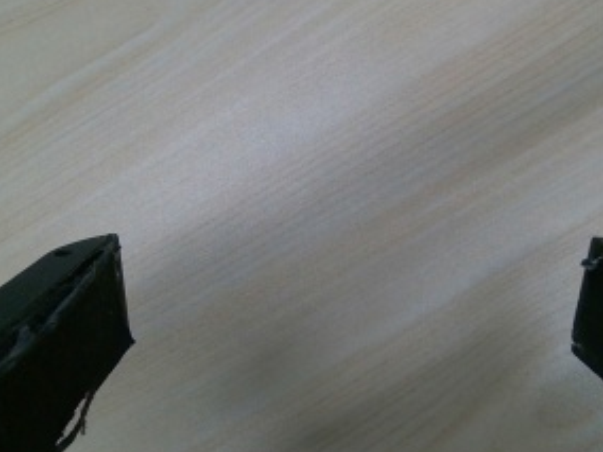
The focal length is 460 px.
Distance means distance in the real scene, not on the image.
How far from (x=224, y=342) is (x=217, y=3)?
11.1cm

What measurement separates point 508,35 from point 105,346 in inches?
5.33

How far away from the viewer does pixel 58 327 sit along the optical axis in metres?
0.069

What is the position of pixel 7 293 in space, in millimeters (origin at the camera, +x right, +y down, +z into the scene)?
(-44, 10, 70)

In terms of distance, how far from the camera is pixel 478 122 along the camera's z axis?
0.131m

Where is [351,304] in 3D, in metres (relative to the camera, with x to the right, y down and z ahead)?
(0.014, 0.022, 0.127)

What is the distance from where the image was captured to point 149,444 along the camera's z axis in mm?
129

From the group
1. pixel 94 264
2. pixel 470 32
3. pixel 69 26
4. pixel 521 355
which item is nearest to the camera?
pixel 94 264

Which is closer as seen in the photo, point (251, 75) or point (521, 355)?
point (521, 355)

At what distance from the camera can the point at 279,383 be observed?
0.415 feet

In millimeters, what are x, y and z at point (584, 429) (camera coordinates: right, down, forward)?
(70, 51, 112)

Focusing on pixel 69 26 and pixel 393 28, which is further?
pixel 69 26

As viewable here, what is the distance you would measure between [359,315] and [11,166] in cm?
12.5

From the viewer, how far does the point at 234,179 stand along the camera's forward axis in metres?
0.140

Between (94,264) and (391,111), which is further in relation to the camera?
(391,111)

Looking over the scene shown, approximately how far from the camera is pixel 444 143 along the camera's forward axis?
0.433 feet

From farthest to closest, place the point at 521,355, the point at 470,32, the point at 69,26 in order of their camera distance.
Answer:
1. the point at 69,26
2. the point at 470,32
3. the point at 521,355

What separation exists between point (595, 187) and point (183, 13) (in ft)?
0.454

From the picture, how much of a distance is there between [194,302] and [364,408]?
56mm

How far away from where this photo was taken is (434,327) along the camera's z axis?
122mm

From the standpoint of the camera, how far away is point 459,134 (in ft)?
0.432

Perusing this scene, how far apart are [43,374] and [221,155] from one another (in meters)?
0.089

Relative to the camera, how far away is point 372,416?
0.121m
